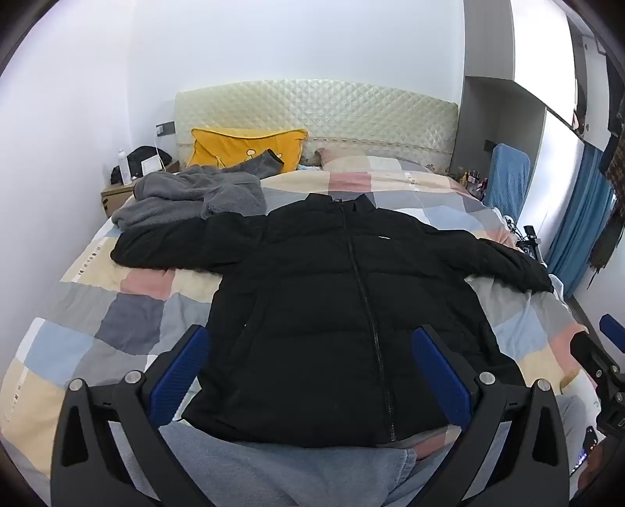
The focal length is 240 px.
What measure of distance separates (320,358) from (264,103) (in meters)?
1.309

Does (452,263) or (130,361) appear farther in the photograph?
(452,263)

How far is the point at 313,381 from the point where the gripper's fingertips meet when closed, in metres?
0.203

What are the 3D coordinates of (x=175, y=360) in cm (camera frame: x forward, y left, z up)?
(7.9, 5.4, -4.1)

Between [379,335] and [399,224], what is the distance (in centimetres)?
41.6

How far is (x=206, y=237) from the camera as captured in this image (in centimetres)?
57.2

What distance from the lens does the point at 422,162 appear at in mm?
1315

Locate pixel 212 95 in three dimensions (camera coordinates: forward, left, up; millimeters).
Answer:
(1067, 557, 925)

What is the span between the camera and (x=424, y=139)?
1.229 meters

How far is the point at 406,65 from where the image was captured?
1021mm

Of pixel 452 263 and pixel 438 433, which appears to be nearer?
pixel 438 433

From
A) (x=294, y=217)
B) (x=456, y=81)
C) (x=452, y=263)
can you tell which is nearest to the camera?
(x=452, y=263)

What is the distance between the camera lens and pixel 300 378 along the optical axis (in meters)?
0.291

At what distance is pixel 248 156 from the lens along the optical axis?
1.112 m

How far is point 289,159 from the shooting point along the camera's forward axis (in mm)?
1121

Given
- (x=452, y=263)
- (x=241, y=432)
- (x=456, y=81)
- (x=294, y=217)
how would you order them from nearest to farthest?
(x=241, y=432), (x=452, y=263), (x=294, y=217), (x=456, y=81)

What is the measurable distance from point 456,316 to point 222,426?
465 mm

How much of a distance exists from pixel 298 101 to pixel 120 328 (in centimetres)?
130.9

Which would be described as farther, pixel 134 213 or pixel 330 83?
pixel 330 83

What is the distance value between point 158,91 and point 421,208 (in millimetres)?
1699

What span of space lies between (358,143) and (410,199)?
0.579 meters

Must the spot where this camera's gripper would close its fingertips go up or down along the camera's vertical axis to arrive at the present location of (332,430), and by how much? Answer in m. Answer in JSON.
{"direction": "down", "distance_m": 0.174}

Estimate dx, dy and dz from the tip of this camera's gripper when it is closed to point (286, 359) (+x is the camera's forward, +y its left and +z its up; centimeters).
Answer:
(18.8, 3.3, -11.1)

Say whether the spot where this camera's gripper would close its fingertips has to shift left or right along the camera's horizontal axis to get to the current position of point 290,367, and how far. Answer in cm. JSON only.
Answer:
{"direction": "left", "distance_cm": 2.6}

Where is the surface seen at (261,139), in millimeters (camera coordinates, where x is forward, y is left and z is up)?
(1130, 250, 616)

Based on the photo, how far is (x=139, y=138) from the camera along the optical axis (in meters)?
1.242

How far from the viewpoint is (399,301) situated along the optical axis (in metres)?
0.413
